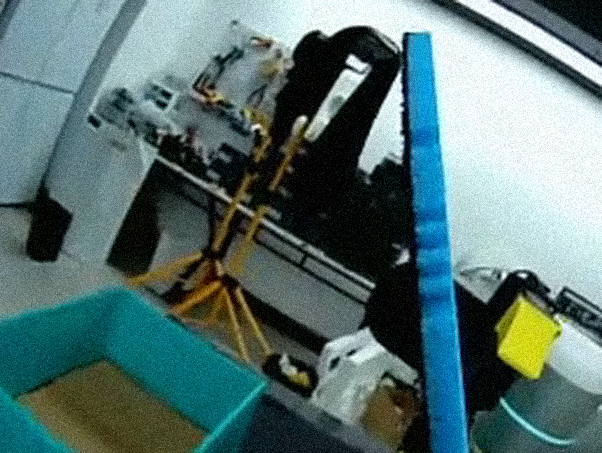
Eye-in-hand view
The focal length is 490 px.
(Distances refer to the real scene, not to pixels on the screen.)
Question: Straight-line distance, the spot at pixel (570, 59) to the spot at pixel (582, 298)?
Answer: 1.55 m.

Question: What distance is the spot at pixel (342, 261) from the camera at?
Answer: 2.78 m.

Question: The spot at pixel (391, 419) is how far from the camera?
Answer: 2.52 m.

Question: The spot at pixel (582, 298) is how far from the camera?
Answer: 2.72 m.

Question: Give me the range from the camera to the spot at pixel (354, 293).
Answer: 3.21 m.

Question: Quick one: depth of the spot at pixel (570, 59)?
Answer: 2.55 m.

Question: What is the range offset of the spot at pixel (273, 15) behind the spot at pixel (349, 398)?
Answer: 0.84 m.

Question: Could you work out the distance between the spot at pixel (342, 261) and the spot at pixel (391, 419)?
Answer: 0.92 m.

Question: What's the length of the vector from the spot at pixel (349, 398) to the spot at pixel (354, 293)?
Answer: 0.81 m.

